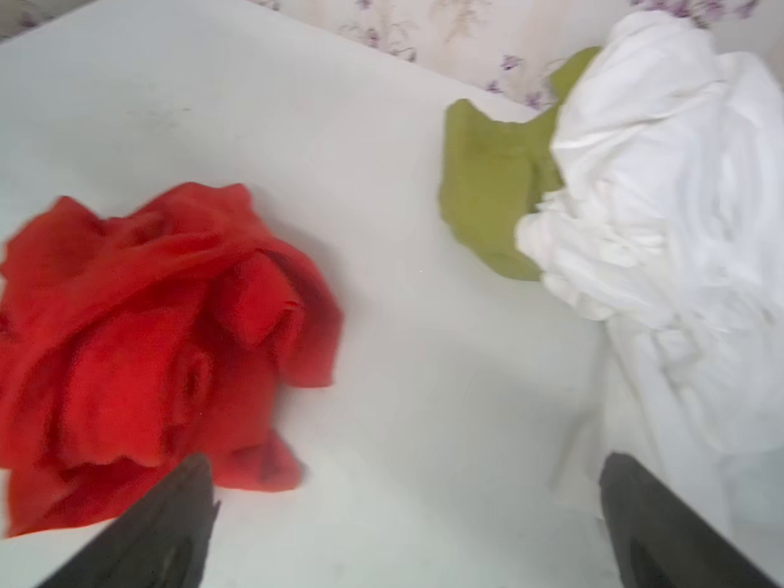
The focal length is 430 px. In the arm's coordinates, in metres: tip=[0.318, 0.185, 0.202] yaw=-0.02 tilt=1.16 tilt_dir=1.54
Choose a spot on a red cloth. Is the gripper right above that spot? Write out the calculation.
Red cloth: pixel (144, 336)
Going straight down, the gripper lands at: (390, 556)
Error right in the image: about -0.117 m
Error up in the image: about 0.072 m
Image right, in the arm's axes = (cos(yaw), sin(yaw)) = (cos(-0.02), sin(-0.02)) = (1.000, -0.020)
Image up, in the arm's axes = (-sin(yaw), cos(yaw)) = (0.020, 1.000)
Move = error right * image right + error up * image up = -0.117 * (1.000, -0.020) + 0.072 * (0.020, 1.000) = (-0.116, 0.074) m
Target = tip + move = (0.318, 0.185) + (-0.116, 0.074) = (0.202, 0.259) m
Length of the move = sqrt((-0.116)^2 + 0.074^2) = 0.138 m
Lined up (within 0.02 m)? 0.138 >= 0.02, so no
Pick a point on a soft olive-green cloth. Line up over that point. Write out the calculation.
Soft olive-green cloth: pixel (499, 167)
Going straight down, the gripper lands at: (390, 556)
Error right in the image: about 0.097 m
Error up in the image: about 0.268 m
Image right, in the arm's axes = (cos(yaw), sin(yaw)) = (cos(-0.02), sin(-0.02)) = (1.000, -0.020)
Image up, in the arm's axes = (-sin(yaw), cos(yaw)) = (0.020, 1.000)
Move = error right * image right + error up * image up = 0.097 * (1.000, -0.020) + 0.268 * (0.020, 1.000) = (0.102, 0.266) m
Target = tip + move = (0.318, 0.185) + (0.102, 0.266) = (0.420, 0.451) m
Length of the move = sqrt(0.102^2 + 0.266^2) = 0.285 m
Lined up already (within 0.02 m)? 0.285 >= 0.02, so no
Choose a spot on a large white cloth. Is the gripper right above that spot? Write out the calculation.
Large white cloth: pixel (770, 289)
Going straight down, the gripper lands at: (390, 556)
Error right in the image: about 0.252 m
Error up in the image: about 0.131 m
Image right, in the arm's axes = (cos(yaw), sin(yaw)) = (cos(-0.02), sin(-0.02)) = (1.000, -0.020)
Image up, in the arm's axes = (-sin(yaw), cos(yaw)) = (0.020, 1.000)
Move = error right * image right + error up * image up = 0.252 * (1.000, -0.020) + 0.131 * (0.020, 1.000) = (0.255, 0.126) m
Target = tip + move = (0.318, 0.185) + (0.255, 0.126) = (0.573, 0.311) m
Length of the move = sqrt(0.255^2 + 0.126^2) = 0.284 m
Lined up (within 0.02 m)? 0.284 >= 0.02, so no
